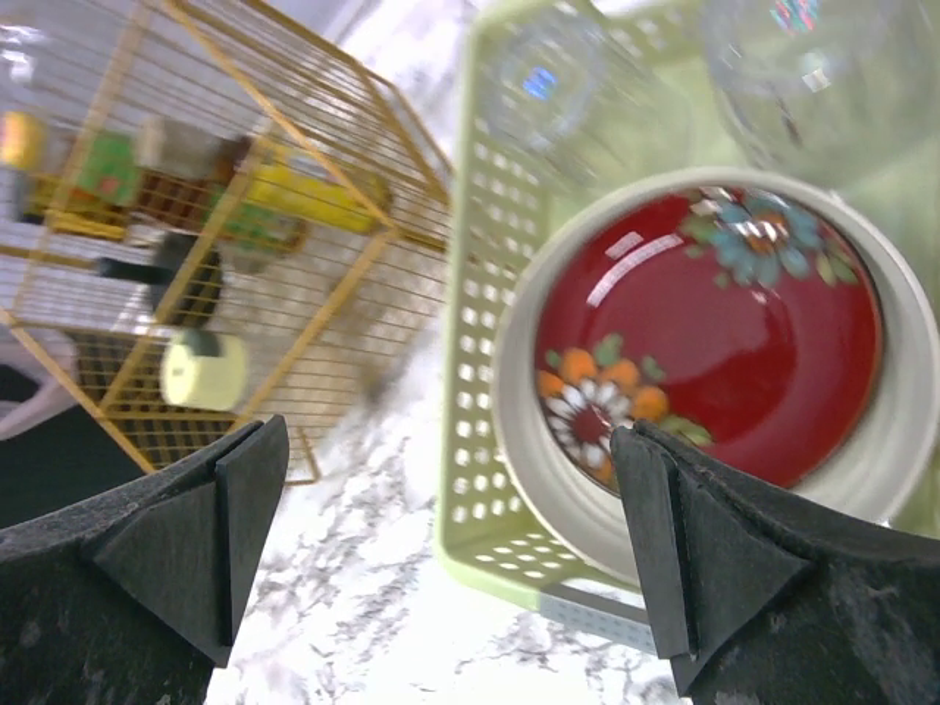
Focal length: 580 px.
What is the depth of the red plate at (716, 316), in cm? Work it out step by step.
Physical span ≈ 15.0 cm
Opposite edges: (537, 344), (881, 333)
Apparent span = sqrt((881 - 537)^2 + (344 - 333)^2) = 344 px
Depth = focal length * physical span / apparent span = 580 * 15.0 / 344 = 25.3 cm
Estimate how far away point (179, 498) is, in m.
0.095
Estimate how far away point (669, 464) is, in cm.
11.0
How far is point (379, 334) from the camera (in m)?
0.448
